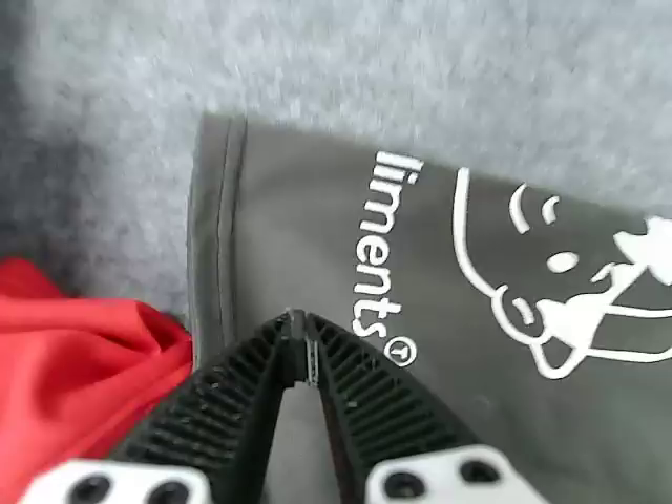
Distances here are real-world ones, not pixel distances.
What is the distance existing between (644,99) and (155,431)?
227mm

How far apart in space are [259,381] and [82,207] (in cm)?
13.1

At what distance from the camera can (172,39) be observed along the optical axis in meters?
0.194

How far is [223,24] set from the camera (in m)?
0.195

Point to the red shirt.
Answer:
(75, 347)

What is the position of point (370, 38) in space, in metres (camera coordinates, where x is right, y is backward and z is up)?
(0.019, -0.198, 0.086)

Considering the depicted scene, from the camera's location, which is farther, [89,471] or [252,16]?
[252,16]

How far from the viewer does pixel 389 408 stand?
0.091 metres

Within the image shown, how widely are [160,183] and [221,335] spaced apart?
68mm

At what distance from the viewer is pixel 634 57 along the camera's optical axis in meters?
0.205

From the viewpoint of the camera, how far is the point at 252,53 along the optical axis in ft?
0.642

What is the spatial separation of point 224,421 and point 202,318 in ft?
0.286

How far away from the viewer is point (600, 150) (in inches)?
8.04

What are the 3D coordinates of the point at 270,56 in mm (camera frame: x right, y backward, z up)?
(-22, -196, 77)

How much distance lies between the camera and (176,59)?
19.4cm

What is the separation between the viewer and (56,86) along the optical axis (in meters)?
0.191

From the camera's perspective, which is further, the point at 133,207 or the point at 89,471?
the point at 133,207
